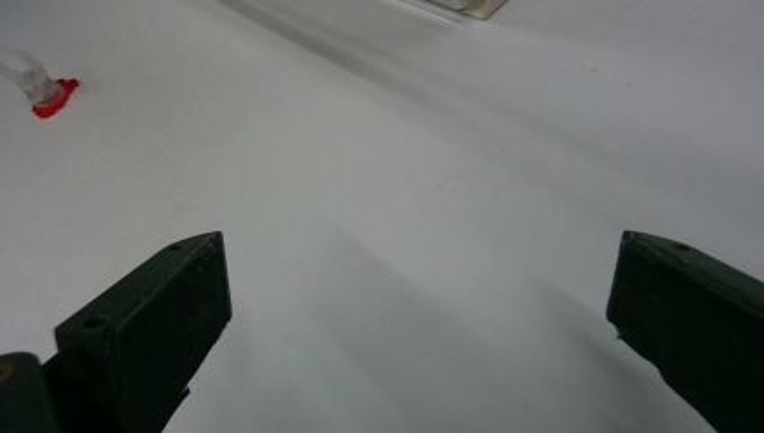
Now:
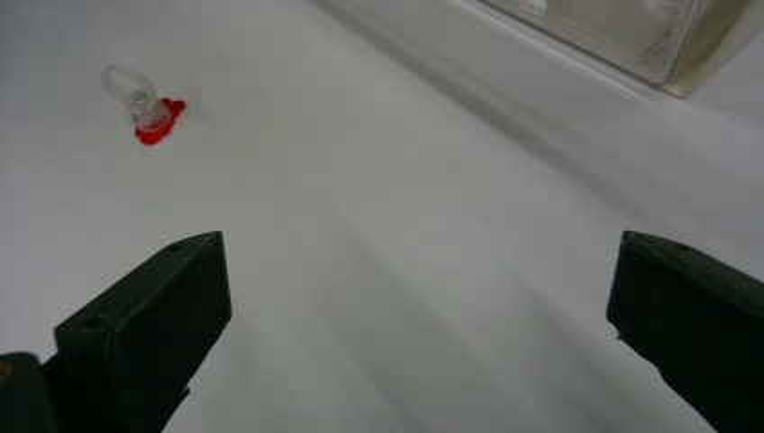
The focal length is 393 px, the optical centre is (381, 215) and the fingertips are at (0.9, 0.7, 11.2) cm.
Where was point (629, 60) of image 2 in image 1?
out of view
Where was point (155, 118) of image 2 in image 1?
[48, 93]
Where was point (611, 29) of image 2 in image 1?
out of view
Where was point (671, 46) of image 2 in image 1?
out of view
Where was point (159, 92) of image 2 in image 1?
[51, 72]
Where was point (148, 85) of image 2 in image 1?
[36, 64]
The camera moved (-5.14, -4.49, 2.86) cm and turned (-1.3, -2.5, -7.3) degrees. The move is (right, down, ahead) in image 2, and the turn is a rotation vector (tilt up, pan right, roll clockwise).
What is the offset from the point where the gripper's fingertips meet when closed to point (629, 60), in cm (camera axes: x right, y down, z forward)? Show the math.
Match in image 1: out of view, so can't triangulate
Depth ≈ 16.2 cm
Right of the camera ≈ 10.4 cm
Down from the camera ≈ -6.5 cm
Offset = (right, down, depth) - fingertips = (10.4, -6.5, 16.2) - (0.9, 0.7, 11.2) = (9.5, -7.2, 5.0) cm
Between the fingers? no
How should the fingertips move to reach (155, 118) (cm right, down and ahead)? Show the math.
Match in image 1: (48, 93)
Lens distortion: small
Without the rotation = (48, 93) rotated by (1.3, 2.5, 7.3) degrees = (92, 48)
Shift in y = 48 - 118 = -70 px
Pixels from centre = 48 - 215 = -167 px
Depth = (focal length * move down - pixels from centre * move ahead) / shift = (393 * (-4.49) - (-167) * 2.86) / (-70) = (-1764.57 - (-477.62)) / (-70) = -1286.95 / (-70) = 18.4 cm
Right of the camera = (x - centre x) * depth / focal length = (155 - 381) * 18.4 / 393 = -10.6 cm
Down from the camera = (y - centre y) * depth / focal length = (118 - 215) * 18.4 / 393 = -4.5 cm
Offset = (right, down, depth) - fingertips = (-10.6, -4.5, 18.4) - (0.9, 0.7, 11.2) = (-11.5, -5.2, 7.2) cm
Between the fingers? no
